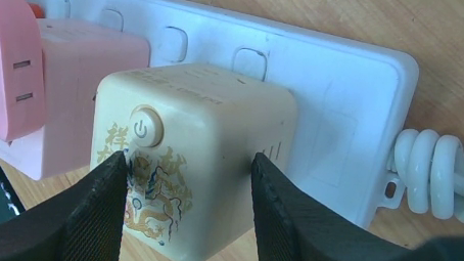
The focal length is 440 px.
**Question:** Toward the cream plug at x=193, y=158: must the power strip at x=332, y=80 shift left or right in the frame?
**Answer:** Left.

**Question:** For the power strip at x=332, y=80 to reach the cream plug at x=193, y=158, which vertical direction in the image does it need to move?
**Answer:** Down.

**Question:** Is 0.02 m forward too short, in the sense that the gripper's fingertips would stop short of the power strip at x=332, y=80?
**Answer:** Yes.

